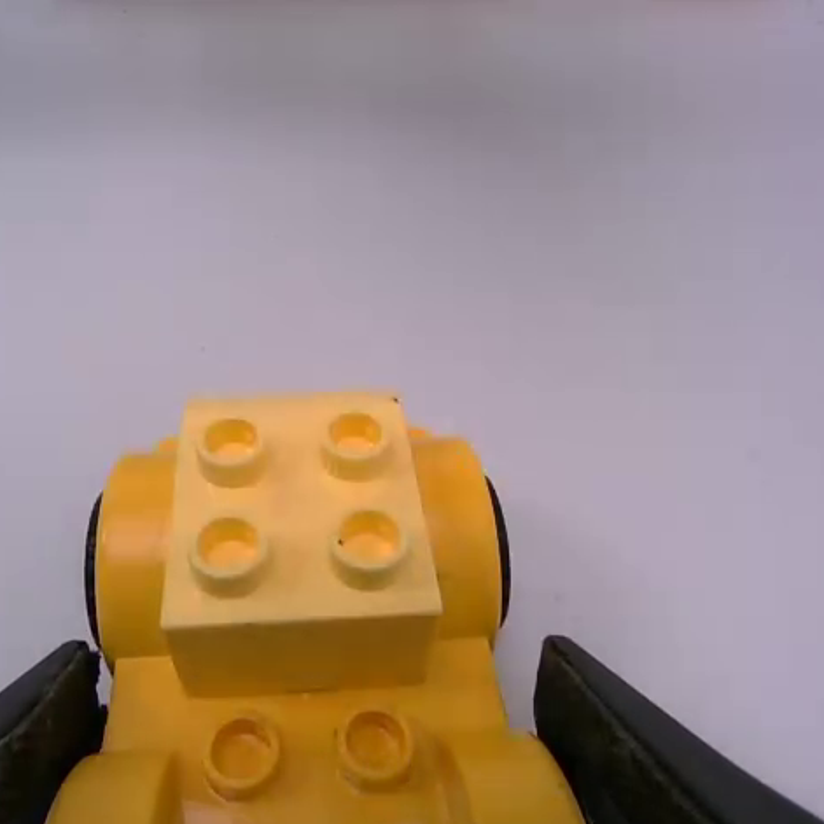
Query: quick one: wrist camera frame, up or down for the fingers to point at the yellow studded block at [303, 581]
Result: up
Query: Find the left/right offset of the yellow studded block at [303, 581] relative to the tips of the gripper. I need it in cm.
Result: left 0.2
